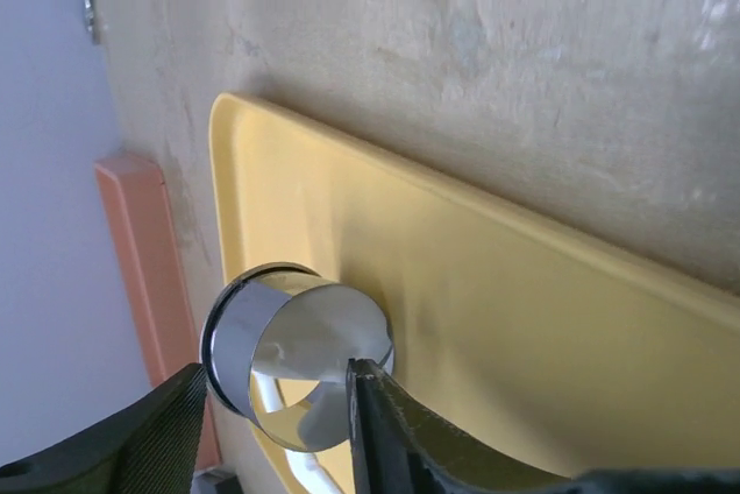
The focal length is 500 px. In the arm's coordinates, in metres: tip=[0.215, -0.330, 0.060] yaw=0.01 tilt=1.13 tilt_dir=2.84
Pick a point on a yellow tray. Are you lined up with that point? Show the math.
Yellow tray: at (597, 364)
Spot straight below the gripper: (282, 365)
Gap right in the image ≈ 0.061 m
Gap up in the image ≈ 0.032 m
Image right, in the arm's axes = (cos(yaw), sin(yaw)) = (cos(0.01), sin(0.01)) = (1.000, 0.010)
Image up, in the arm's axes = (-sin(yaw), cos(yaw)) = (-0.010, 1.000)
Move = gap right × image right + gap up × image up = 0.061 × (1.000, 0.010) + 0.032 × (-0.010, 1.000) = (0.061, 0.033) m
Goal = tip + move = (0.215, -0.330) + (0.061, 0.033) = (0.276, -0.297) m
Length of the move = √(0.061² + 0.033²) = 0.069 m
Lined up (within 0.02 m)? 0.069 ≥ 0.02, so no
